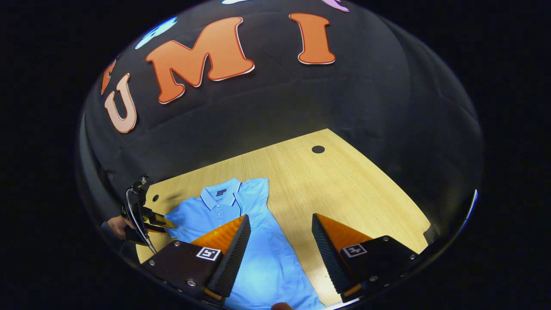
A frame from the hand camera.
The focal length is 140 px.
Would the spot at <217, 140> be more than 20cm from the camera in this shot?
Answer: Yes
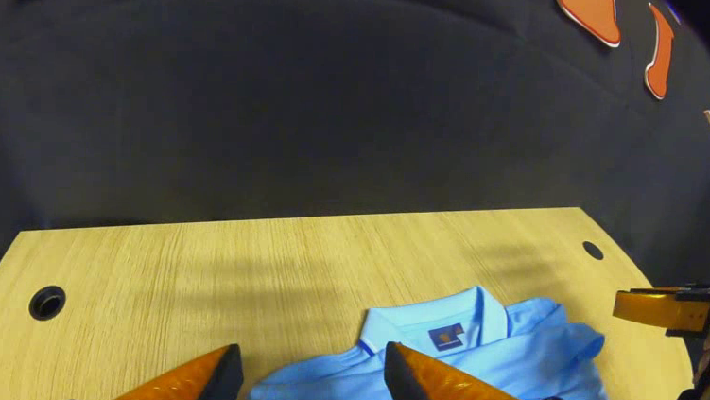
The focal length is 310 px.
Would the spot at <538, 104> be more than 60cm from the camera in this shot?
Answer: No
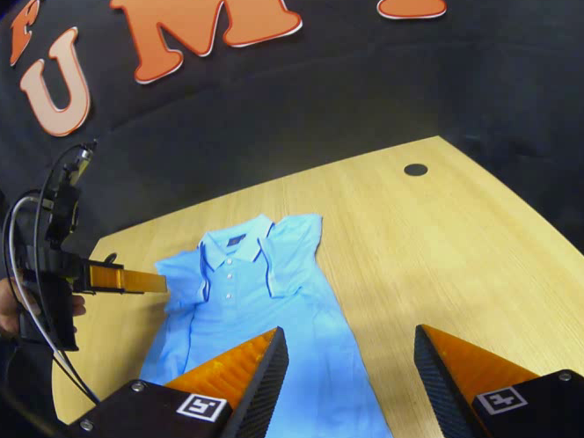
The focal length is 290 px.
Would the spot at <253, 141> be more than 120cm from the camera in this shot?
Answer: No
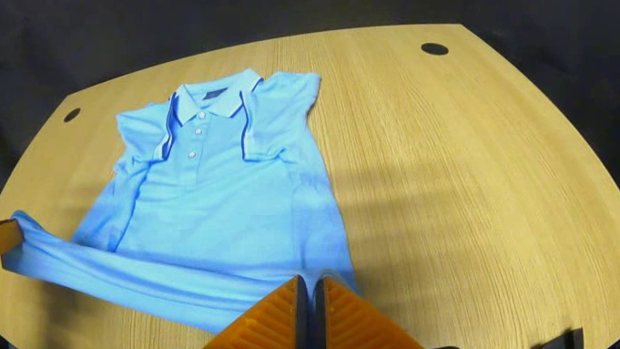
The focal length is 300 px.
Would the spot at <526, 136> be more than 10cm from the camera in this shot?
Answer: Yes
